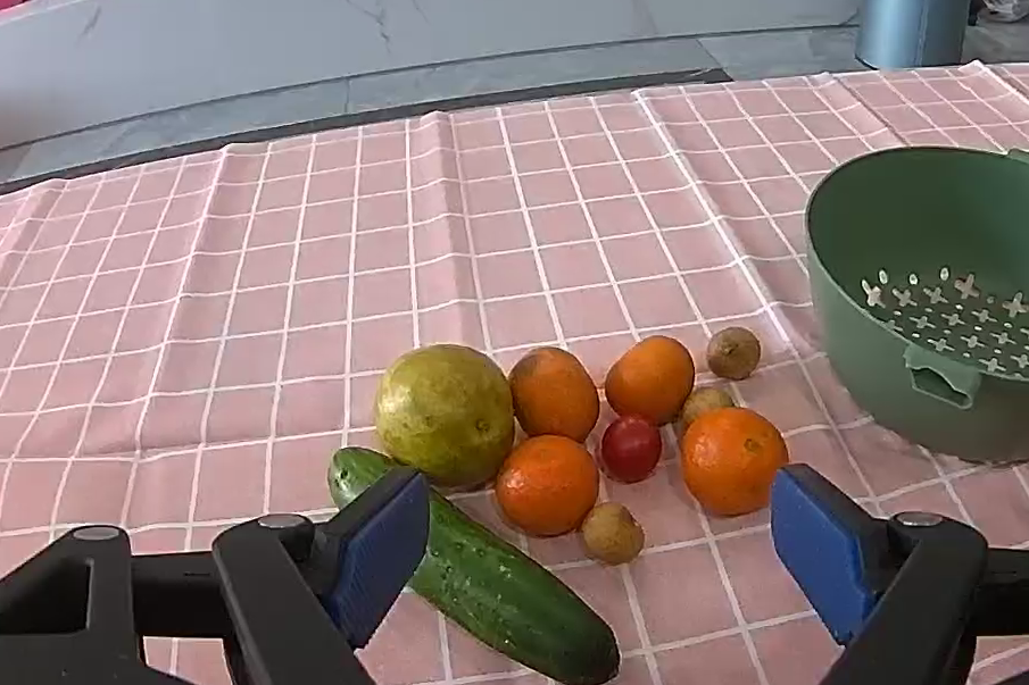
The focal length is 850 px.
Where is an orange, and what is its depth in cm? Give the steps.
Position in the image: (737, 452)
Edges: (681, 461), (788, 461)
Apparent size = 788 - 681 = 107 px
Physical size ≈ 4.5 cm
Distance from the camera = focal length · physical size / apparent size = 850 · 4.5 / 107 = 35.7 cm
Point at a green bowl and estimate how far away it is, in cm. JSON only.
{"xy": [989, 303], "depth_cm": 46.0}
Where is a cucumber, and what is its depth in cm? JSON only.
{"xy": [478, 581], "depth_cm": 29.3}
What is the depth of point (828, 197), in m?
0.414
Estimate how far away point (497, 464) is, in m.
0.349
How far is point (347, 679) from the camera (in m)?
0.067
